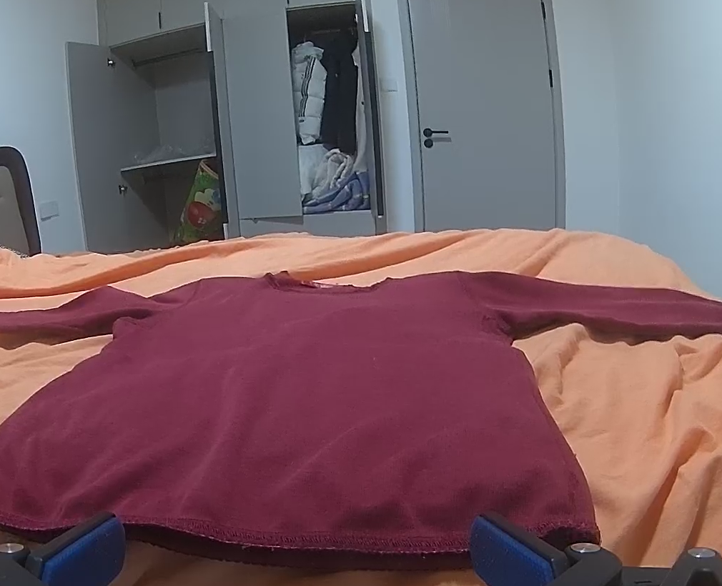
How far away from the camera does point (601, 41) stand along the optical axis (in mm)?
2685

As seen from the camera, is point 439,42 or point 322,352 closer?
point 322,352

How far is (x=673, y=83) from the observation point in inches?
80.06

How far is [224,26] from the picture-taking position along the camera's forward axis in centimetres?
287.7

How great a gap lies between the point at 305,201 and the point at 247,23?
45.42 inches

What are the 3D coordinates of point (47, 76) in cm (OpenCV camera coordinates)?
(-167.1, -129.9, 246.1)

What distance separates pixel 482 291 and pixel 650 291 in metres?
0.201

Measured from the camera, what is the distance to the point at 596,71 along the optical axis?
273.5 centimetres

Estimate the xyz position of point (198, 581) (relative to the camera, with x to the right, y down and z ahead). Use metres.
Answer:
(-0.078, 0.139, 0.226)

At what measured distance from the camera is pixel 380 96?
296.0 centimetres

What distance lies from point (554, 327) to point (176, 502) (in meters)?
0.398

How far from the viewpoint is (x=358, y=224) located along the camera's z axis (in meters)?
3.090

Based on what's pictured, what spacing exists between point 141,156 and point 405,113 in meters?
1.777

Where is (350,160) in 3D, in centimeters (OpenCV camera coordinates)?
(-4.8, -78.0, 309.2)

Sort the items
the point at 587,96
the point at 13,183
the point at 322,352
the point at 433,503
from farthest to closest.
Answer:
the point at 587,96, the point at 13,183, the point at 322,352, the point at 433,503

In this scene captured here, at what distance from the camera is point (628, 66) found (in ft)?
8.135

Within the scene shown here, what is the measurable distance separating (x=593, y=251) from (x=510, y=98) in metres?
2.315

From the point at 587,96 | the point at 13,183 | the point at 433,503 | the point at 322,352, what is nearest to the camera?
the point at 433,503

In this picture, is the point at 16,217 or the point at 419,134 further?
the point at 419,134

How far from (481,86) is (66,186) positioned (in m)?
2.394

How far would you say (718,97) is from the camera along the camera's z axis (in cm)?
167.4

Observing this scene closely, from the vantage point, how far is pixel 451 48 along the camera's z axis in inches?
112.30

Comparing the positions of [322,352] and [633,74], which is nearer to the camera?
[322,352]
